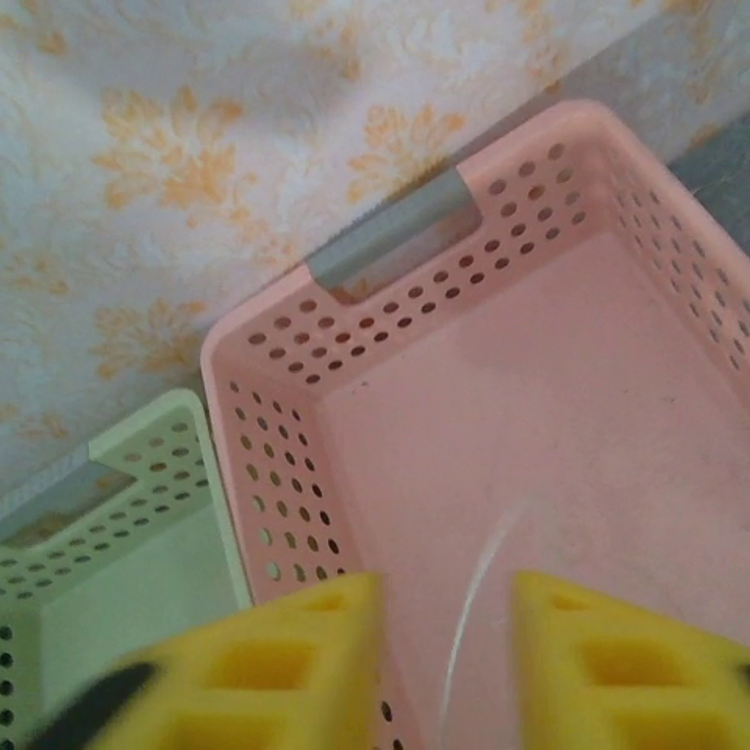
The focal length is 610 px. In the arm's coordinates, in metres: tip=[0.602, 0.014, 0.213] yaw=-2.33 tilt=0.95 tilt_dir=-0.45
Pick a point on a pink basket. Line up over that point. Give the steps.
Pink basket: at (588, 371)
Spot straight below the gripper: (624, 632)
Offset right in the picture ≈ -0.003 m
Offset up in the picture ≈ 0.116 m
Picture right, in the arm's axes = (cos(yaw), sin(yaw)) = (cos(-2.33), sin(-2.33)) = (-0.688, -0.725)
Picture up, in the arm's axes = (-sin(yaw), cos(yaw)) = (0.725, -0.688)
Move = offset right × picture right + offset up × picture up = -0.003 × (-0.688, -0.725) + 0.116 × (0.725, -0.688) = (0.086, -0.078) m
New position = tip + move = (0.602, 0.014) + (0.086, -0.078) = (0.688, -0.064) m
Length of the move = √(0.086² + (-0.078)²) = 0.116 m
Lined up before the move (within 0.02 m)? 0.116 ≥ 0.02, so no
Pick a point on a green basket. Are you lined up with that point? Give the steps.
Green basket: at (108, 555)
Spot straight below the gripper: (624, 632)
Offset right in the picture ≈ -0.280 m
Offset up in the picture ≈ 0.043 m
Picture right, in the arm's axes = (cos(yaw), sin(yaw)) = (cos(-2.33), sin(-2.33)) = (-0.688, -0.725)
Picture up, in the arm's axes = (-sin(yaw), cos(yaw)) = (0.725, -0.688)
Move = offset right × picture right + offset up × picture up = -0.280 × (-0.688, -0.725) + 0.043 × (0.725, -0.688) = (0.224, 0.173) m
New position = tip + move = (0.602, 0.014) + (0.224, 0.173) = (0.826, 0.187) m
Length of the move = √(0.224² + 0.173²) = 0.283 m
Lined up (within 0.02 m)? 0.283 ≥ 0.02, so no
